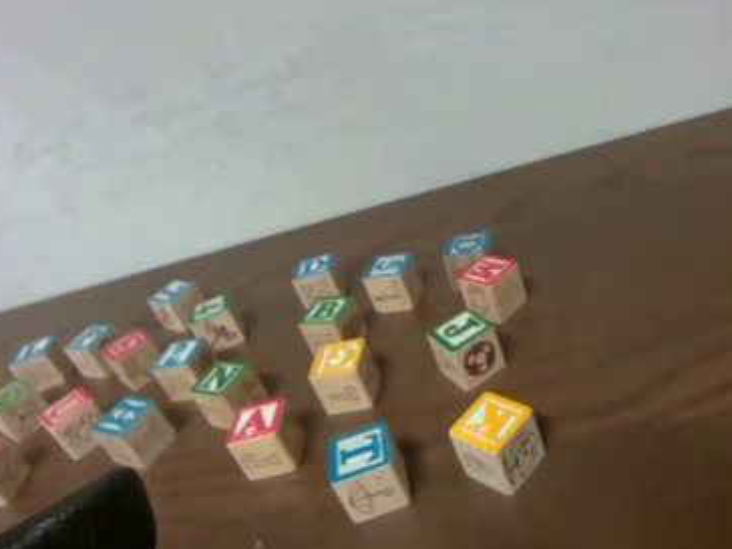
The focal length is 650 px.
**does point (65,535) exceed 15cm in distance from the camera**
no

**Guess how far point (550,467) is from the lens.**
30.1cm

**Which one is closer to the lens, point (521,358) or point (371,5), in this image?**
point (521,358)

**How far is point (9,519) located from point (550,467)?**
33.1cm

